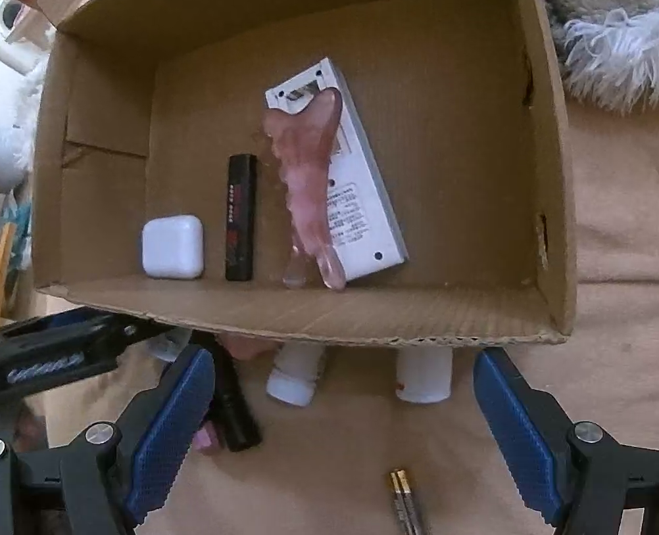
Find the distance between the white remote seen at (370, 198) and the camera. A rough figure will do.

approx. 0.20 m

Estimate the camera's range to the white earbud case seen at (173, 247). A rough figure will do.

approx. 0.26 m

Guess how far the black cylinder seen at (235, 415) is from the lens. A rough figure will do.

approx. 0.21 m

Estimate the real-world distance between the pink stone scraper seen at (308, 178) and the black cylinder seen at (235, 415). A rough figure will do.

approx. 0.14 m

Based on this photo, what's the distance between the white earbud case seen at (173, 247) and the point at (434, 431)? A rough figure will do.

approx. 0.20 m

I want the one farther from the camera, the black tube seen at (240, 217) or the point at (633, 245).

the black tube seen at (240, 217)

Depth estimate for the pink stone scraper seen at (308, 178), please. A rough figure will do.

approx. 0.20 m

